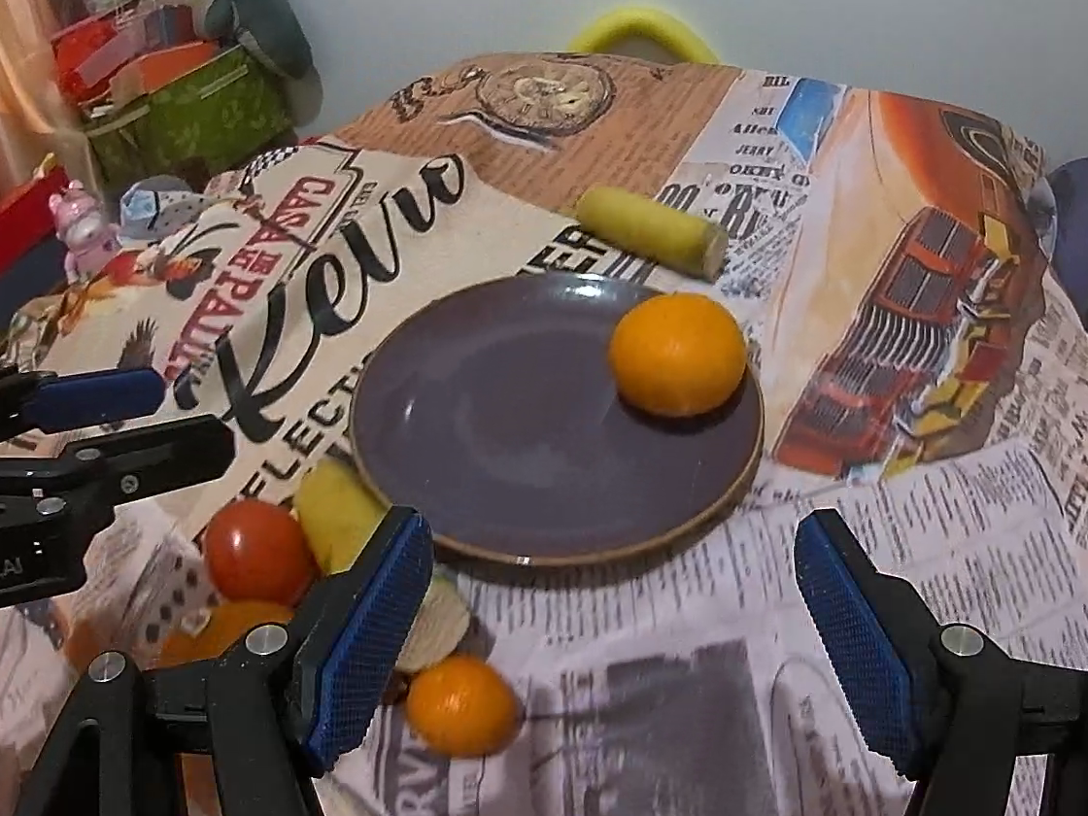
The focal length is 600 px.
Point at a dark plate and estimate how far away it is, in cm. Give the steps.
Position in the image: (490, 421)
Edge pixels: (352, 419), (762, 419)
Apparent size = 762 - 352 = 410 px
Physical size ≈ 19.2 cm
Depth = focal length · physical size / apparent size = 600 · 19.2 / 410 = 28.1 cm
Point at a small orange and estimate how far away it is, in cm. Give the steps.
Position in the image: (678, 351)
Edge pixels: (608, 355), (746, 355)
Apparent size = 746 - 608 = 138 px
Physical size ≈ 6.4 cm
Depth = focal length · physical size / apparent size = 600 · 6.4 / 138 = 27.8 cm
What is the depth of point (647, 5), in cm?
112.6
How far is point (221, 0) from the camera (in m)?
1.06
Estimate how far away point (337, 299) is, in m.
0.36
